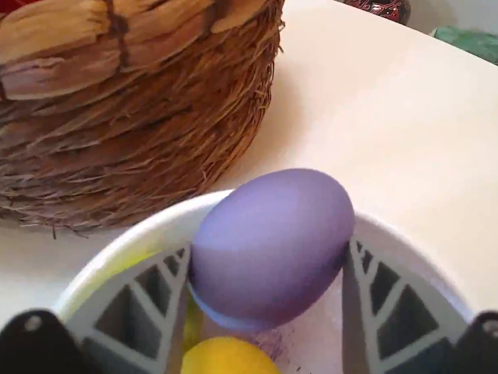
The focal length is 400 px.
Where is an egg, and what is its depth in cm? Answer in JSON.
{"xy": [269, 245], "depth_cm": 10.9}
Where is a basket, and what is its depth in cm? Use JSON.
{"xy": [82, 110], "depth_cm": 14.3}
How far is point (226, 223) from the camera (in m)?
0.112
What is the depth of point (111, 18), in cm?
12.5
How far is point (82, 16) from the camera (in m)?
0.121
